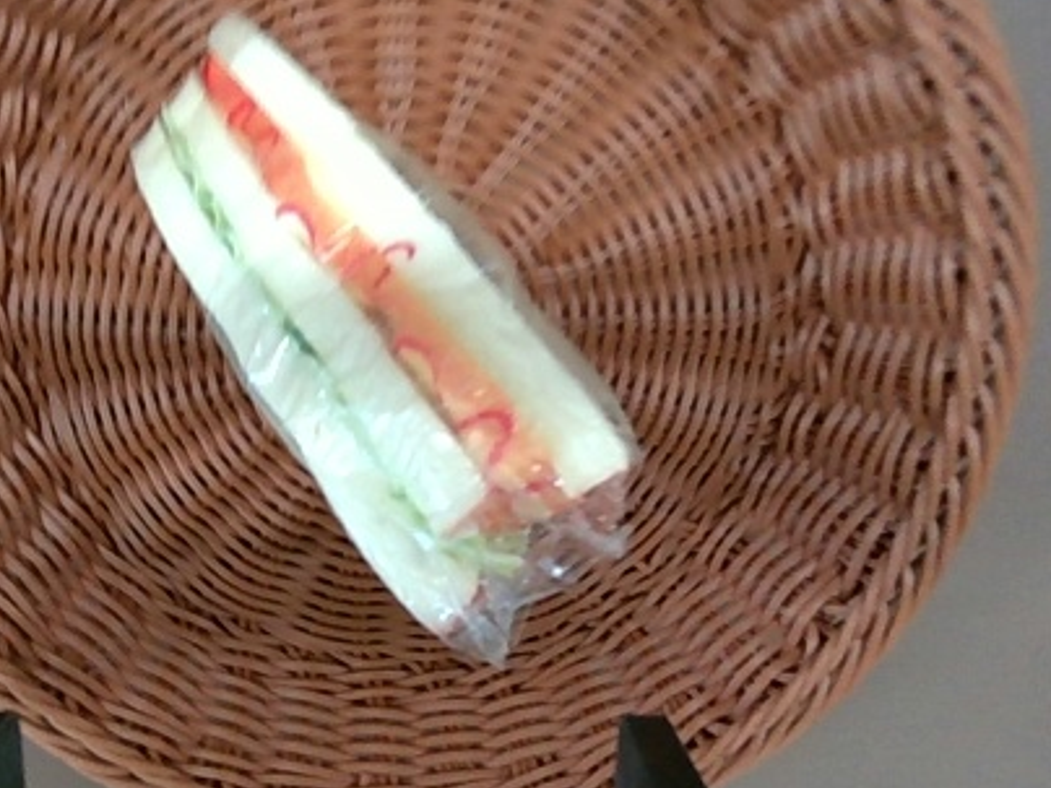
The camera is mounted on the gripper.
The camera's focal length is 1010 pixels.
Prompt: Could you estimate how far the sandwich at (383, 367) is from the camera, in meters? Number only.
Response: 0.188

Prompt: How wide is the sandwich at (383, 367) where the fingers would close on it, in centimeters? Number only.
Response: 5.4

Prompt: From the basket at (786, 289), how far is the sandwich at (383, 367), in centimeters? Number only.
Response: 14.0

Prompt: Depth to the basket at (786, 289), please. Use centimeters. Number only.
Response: 27.4

